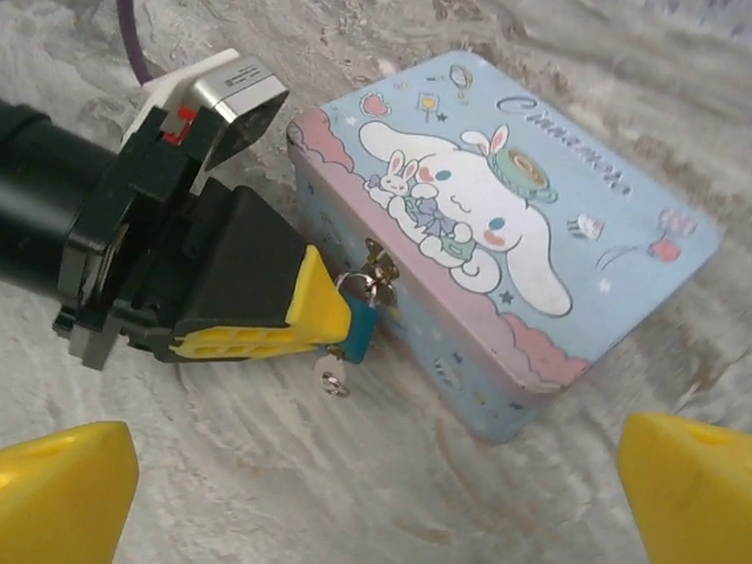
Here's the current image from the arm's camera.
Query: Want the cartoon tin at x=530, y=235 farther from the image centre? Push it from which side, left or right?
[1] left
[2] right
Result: 1
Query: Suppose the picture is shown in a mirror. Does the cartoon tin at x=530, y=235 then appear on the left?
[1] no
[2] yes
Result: 2
